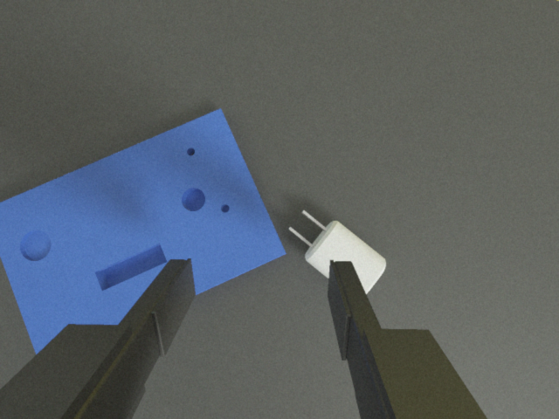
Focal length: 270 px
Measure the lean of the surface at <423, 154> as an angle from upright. 90 deg
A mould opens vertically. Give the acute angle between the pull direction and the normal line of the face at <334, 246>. 0 deg
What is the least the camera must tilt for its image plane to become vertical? 85 deg
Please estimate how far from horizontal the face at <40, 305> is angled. 0 deg
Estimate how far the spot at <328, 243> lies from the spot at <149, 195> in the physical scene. 11 cm
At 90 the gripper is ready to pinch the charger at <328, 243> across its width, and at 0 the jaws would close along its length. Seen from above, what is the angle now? 39 deg
